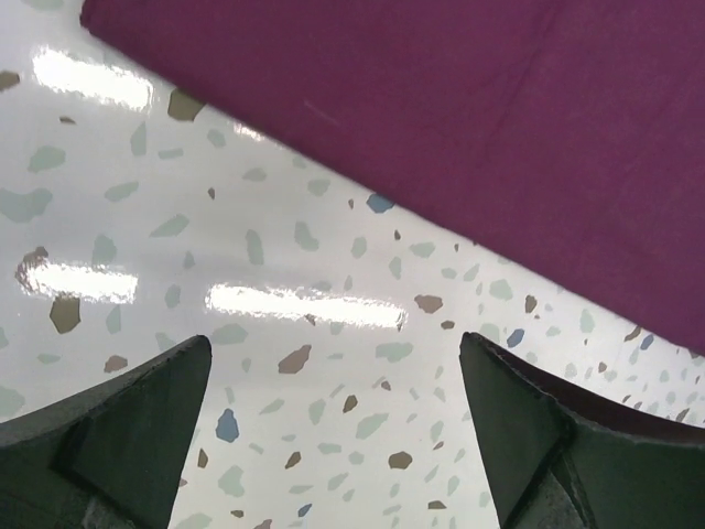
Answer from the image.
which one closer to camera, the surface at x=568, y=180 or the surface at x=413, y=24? The surface at x=413, y=24.
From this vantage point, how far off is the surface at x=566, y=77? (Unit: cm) Approximately 25.3 cm.
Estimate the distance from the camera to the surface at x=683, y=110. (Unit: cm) Approximately 29.2 cm.
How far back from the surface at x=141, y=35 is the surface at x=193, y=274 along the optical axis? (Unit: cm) Approximately 3.3 cm.
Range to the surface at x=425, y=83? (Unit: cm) Approximately 23.0 cm.
